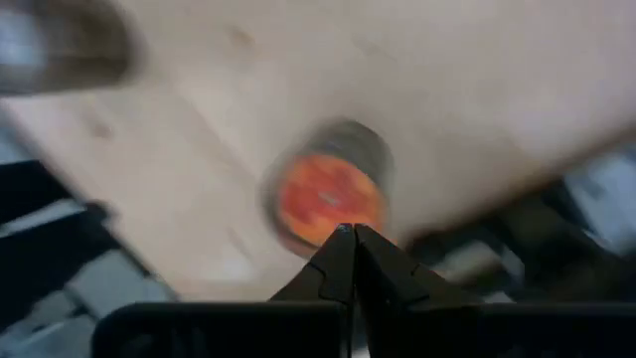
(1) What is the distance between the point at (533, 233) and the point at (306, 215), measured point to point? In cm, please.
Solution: 17.6
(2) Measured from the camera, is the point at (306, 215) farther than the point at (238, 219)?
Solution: nope
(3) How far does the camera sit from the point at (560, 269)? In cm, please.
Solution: 21.2
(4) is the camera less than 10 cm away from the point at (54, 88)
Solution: nope
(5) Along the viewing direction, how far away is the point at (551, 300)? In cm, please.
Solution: 22.4
